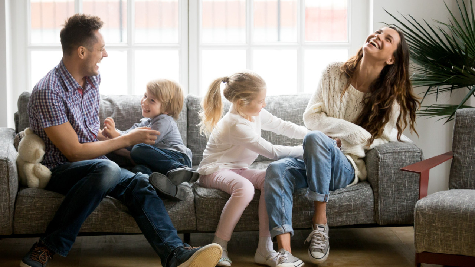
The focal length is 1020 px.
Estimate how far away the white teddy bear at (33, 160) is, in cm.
503.0
